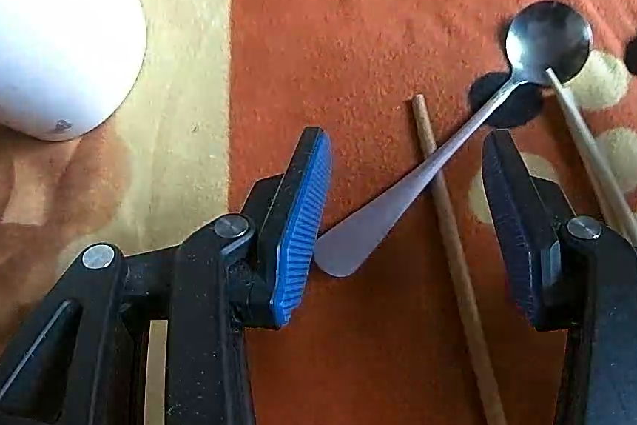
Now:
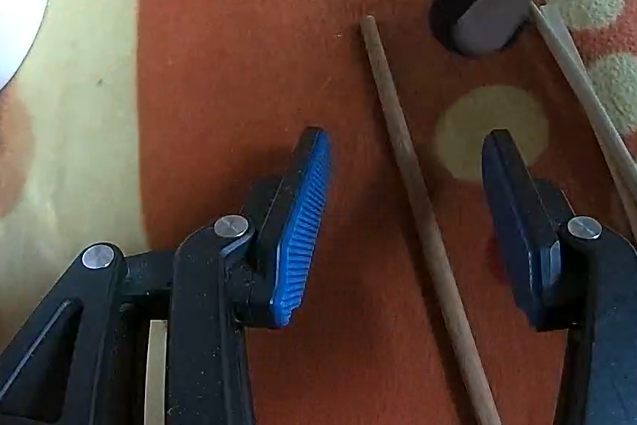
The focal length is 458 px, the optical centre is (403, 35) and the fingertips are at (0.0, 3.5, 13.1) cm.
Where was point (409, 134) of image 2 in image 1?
[446, 188]
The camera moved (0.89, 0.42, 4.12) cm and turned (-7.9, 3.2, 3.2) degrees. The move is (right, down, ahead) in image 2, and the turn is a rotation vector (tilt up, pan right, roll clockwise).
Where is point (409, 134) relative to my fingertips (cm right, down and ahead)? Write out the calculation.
Match in image 1: (446, 188)
Lens distortion: too large to triangulate
Depth ≈ 14.0 cm
Right of the camera = (x − centre x) × depth / focal length = (409 − 403) × 14.0 / 458 = 0.2 cm
Down from the camera = (y − centre y) × depth / focal length = (134 − 35) × 14.0 / 458 = 3.0 cm
Offset = (right, down, depth) − fingertips = (0.2, 3.0, 14.0) − (0.0, 3.5, 13.1) = (0.2, -0.5, 0.9) cm
Between the fingers? maybe
